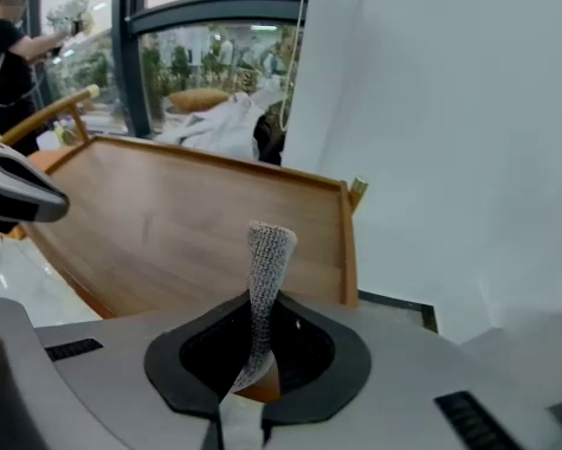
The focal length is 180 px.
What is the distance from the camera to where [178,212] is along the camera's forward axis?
0.710ft

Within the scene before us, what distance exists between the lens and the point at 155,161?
27.8cm

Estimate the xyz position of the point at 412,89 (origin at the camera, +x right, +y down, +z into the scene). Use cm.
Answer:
(28.1, -26.8, 26.5)

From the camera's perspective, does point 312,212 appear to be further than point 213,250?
Yes

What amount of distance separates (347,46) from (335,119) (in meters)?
0.156

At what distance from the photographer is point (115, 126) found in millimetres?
834

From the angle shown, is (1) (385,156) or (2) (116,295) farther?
(1) (385,156)

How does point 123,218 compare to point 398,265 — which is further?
point 398,265

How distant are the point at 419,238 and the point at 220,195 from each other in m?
0.644

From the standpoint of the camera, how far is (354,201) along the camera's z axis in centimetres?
26.6

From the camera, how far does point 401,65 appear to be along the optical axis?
237 millimetres

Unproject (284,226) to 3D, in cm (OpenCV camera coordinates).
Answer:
(0.5, 0.2, 22.8)

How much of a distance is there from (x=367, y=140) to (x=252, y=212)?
33.3cm

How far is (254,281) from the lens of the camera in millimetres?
95

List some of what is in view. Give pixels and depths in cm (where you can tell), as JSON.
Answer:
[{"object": "grey-white knitted cloth", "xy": [265, 271], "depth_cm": 9.4}, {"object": "person", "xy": [7, 51]}]

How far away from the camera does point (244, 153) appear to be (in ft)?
1.477

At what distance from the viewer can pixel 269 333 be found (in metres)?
0.097

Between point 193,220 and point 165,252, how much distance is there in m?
0.054
